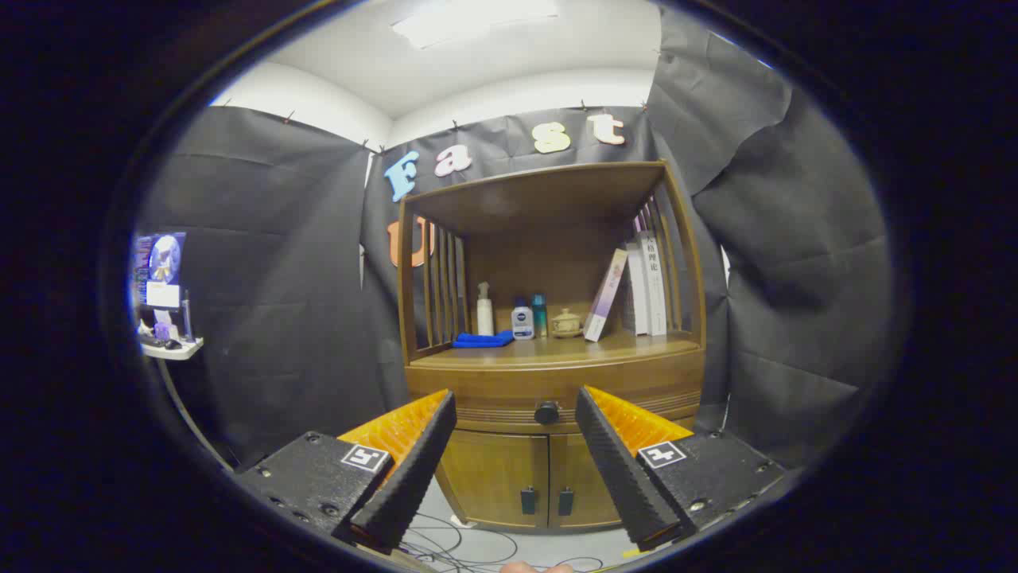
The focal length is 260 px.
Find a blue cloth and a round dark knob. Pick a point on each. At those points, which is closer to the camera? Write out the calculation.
Blue cloth: at (468, 341), depth ≈ 63.5 cm
Round dark knob: at (545, 415), depth ≈ 33.2 cm
Compare the depths: 33.2 < 63.5
Closer: round dark knob
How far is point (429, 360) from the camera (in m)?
0.479
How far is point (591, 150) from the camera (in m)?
1.134
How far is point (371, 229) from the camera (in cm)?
116.0
